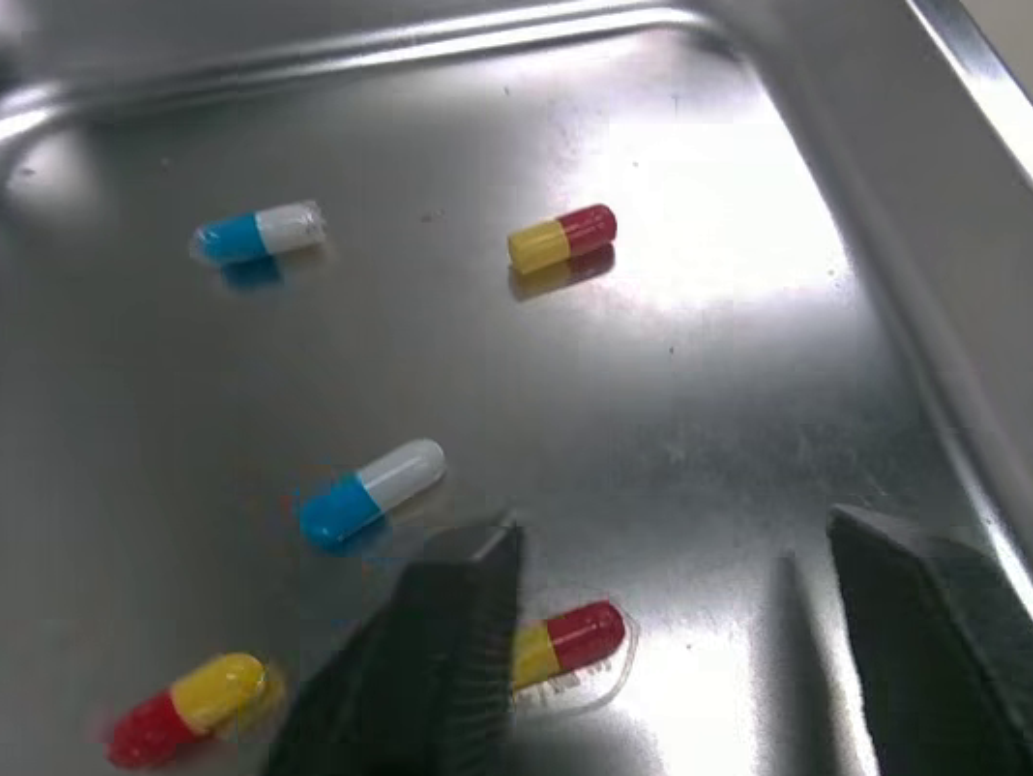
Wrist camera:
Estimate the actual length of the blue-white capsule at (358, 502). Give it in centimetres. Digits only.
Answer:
2.3
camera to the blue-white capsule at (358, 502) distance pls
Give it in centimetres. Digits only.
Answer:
11.2
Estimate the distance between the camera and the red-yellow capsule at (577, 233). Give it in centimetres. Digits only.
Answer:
13.4
